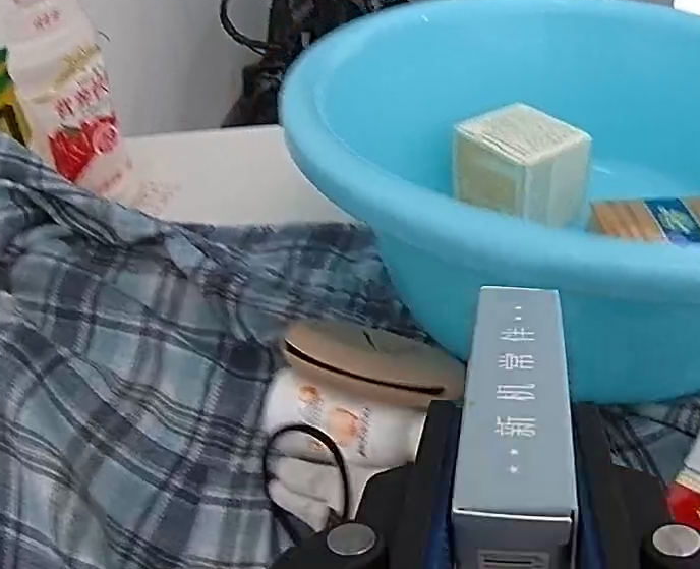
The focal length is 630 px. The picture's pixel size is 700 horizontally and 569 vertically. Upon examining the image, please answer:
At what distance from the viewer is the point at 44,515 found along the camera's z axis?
8.47 inches

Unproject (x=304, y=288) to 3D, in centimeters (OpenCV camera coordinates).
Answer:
(-2.5, 0.2, 33.6)

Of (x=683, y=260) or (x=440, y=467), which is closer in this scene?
(x=440, y=467)

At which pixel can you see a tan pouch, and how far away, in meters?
(361, 364), 0.234 meters

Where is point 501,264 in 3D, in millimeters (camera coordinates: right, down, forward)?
(40, -5, 164)

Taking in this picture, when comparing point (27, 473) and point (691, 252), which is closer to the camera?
point (691, 252)

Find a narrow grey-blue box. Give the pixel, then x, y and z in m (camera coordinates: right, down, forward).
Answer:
(516, 425), at (0.027, 0.024, 0.099)

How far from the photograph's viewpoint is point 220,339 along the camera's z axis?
0.318 m

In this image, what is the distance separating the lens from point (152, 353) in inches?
12.23

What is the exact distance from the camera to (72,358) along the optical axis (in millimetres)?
278

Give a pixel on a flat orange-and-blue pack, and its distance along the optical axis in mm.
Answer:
(666,220), 319 mm

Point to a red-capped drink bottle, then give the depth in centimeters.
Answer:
(66,77), 34.9 centimeters

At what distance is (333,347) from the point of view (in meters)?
0.242

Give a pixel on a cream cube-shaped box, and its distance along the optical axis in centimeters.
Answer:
(521, 164), 31.4 centimeters

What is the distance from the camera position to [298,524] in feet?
0.828

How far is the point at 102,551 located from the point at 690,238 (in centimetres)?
32.5

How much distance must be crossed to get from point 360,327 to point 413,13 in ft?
0.644

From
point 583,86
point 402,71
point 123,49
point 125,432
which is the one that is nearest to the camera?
point 125,432

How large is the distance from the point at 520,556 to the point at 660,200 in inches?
12.04

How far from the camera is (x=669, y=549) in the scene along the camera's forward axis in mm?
69

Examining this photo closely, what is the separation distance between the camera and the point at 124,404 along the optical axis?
0.284m

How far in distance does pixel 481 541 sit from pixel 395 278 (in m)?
0.196
